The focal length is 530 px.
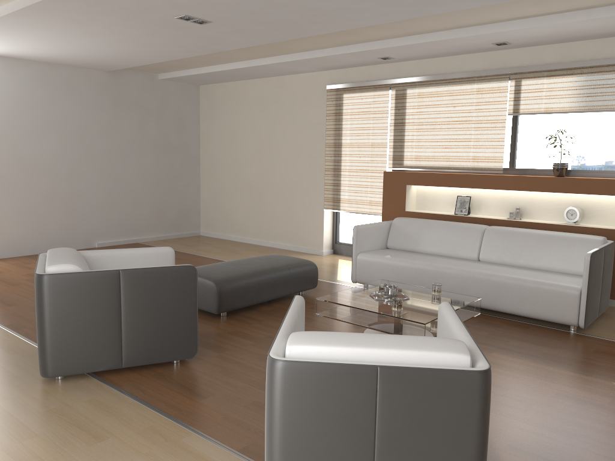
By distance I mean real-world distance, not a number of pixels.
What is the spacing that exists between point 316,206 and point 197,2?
148 inches

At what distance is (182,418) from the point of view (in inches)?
107

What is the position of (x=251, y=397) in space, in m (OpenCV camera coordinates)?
(-0.31, 0.93, 2.97)

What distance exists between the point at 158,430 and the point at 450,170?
453 centimetres

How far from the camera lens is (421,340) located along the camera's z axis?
6.11 feet

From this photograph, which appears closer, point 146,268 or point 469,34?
point 146,268

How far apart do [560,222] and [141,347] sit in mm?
4352

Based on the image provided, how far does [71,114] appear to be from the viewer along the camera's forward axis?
7.27 meters

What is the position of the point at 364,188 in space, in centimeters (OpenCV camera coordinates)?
(74, -55, 688)

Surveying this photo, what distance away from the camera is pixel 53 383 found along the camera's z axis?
311 cm

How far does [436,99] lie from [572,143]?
1.53m

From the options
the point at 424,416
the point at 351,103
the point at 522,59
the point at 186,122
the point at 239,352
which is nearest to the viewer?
the point at 424,416

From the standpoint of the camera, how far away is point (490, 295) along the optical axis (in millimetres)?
4594

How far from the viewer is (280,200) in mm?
7891

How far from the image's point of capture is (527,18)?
4672 mm

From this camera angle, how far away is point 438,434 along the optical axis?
1749 mm

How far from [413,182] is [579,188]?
5.95ft

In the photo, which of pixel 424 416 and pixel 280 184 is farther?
pixel 280 184

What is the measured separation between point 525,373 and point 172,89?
6.93 meters

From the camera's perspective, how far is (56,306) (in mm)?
3018

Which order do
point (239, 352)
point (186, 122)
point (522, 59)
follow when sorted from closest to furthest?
point (239, 352) → point (522, 59) → point (186, 122)

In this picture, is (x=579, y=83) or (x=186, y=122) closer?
(x=579, y=83)

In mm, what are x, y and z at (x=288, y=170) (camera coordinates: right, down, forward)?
(-275, -867, 7732)
